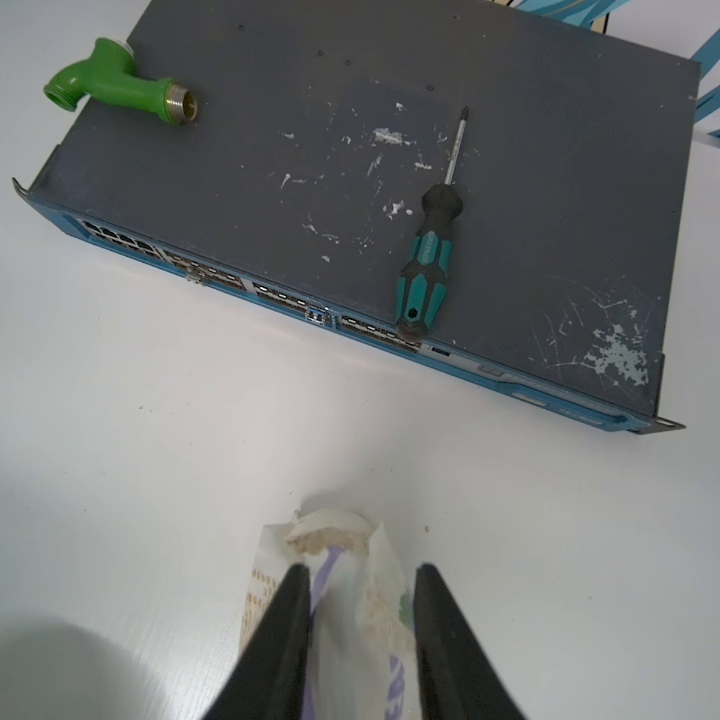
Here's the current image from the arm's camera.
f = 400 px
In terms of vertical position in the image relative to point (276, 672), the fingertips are further up.
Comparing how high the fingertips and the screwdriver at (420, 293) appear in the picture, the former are lower.
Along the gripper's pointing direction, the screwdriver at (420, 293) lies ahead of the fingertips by 16.6cm.
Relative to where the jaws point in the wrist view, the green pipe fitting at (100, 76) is 12.4cm up.
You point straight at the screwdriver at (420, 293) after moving 3.3cm right and 1.1cm up.
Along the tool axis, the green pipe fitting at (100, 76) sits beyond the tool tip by 27.3cm.
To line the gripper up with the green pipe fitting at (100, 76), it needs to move 18.7cm left.
